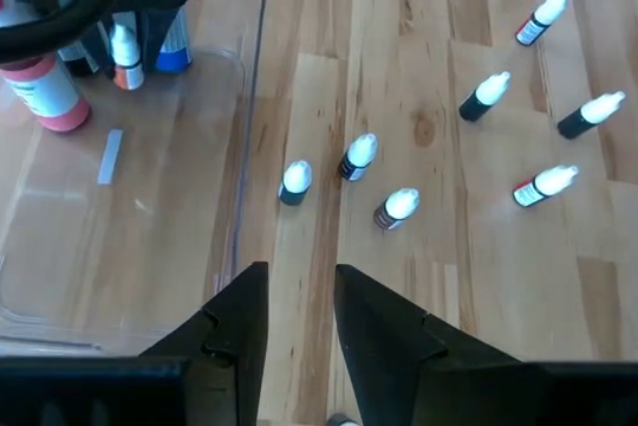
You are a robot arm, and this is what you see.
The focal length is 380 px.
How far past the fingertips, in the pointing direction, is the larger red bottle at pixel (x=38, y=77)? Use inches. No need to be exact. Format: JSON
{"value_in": 6}

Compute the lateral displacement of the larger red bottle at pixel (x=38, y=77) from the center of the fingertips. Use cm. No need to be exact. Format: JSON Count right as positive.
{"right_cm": -15}

